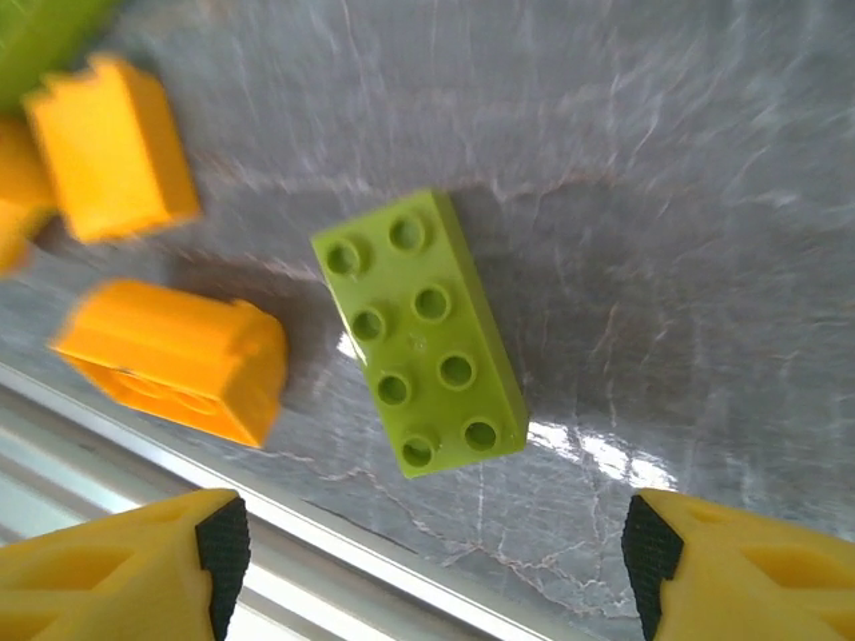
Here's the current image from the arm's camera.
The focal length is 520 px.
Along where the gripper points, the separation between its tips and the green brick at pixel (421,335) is 3.7 cm.
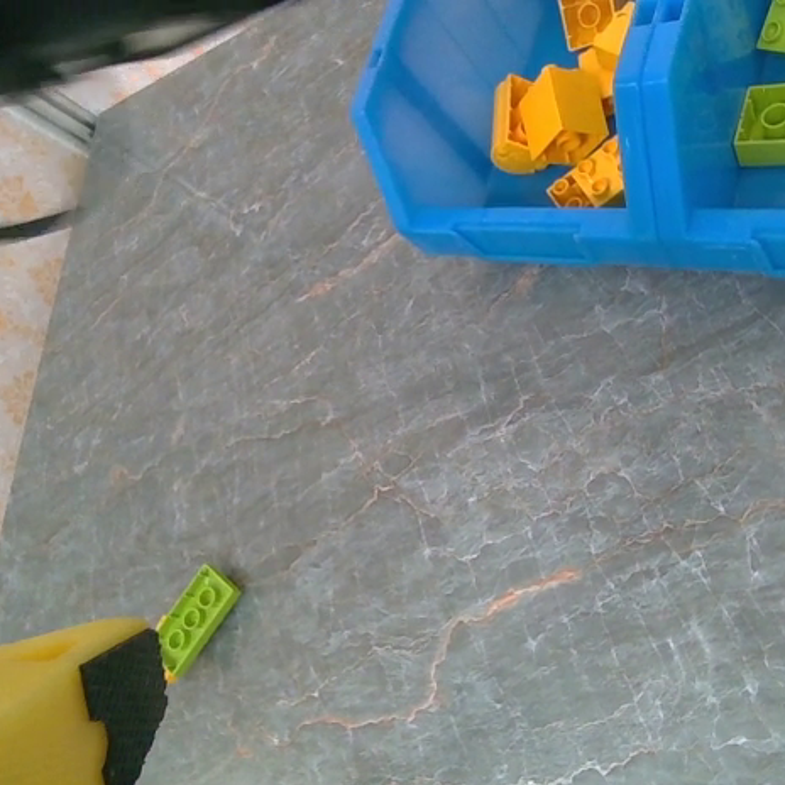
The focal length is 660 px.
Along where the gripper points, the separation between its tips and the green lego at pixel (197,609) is 25.2 cm.
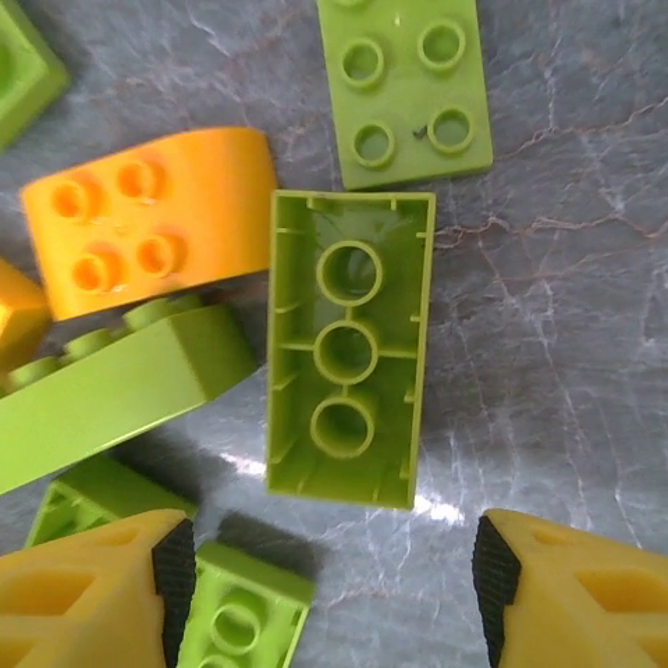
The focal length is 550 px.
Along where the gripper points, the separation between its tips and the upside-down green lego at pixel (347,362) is 3.3 cm.
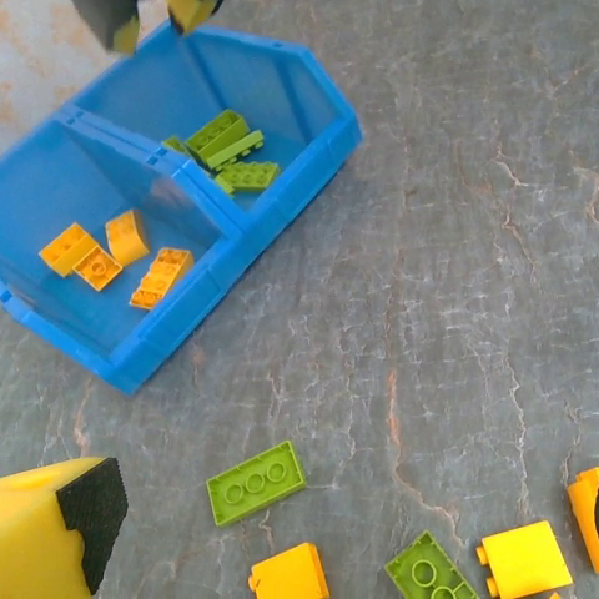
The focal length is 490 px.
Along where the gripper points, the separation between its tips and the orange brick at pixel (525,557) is 10.9 cm.
